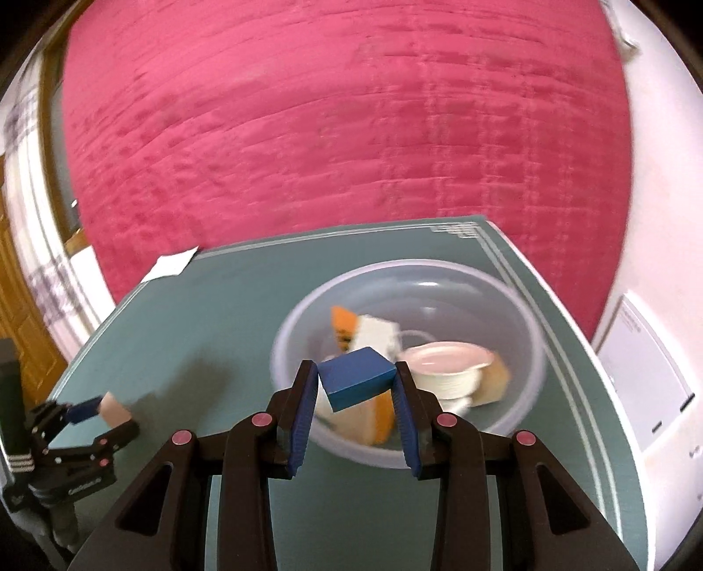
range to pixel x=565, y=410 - 15.1 cm
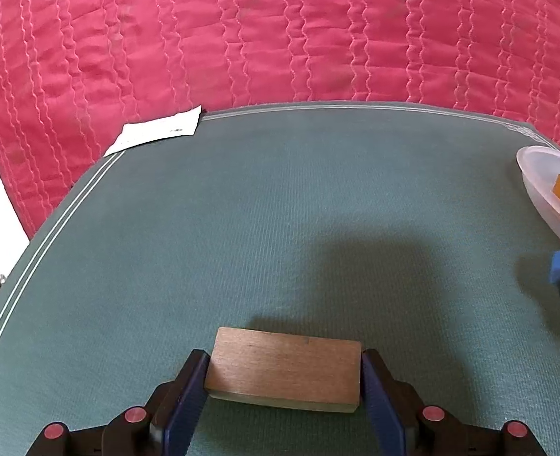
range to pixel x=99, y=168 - 35.5 cm
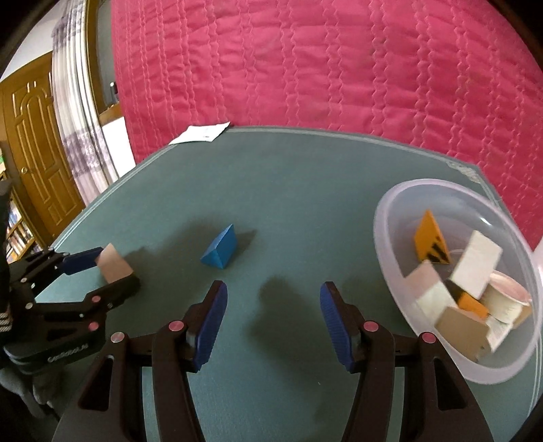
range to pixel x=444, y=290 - 9.4 cm
